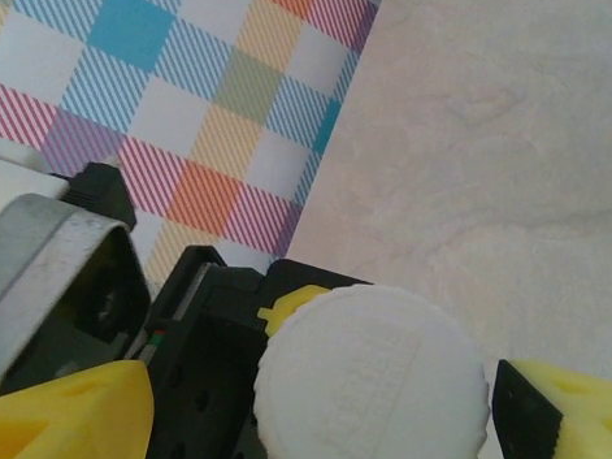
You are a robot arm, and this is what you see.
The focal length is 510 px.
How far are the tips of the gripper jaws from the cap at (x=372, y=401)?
approx. 1.2 centimeters
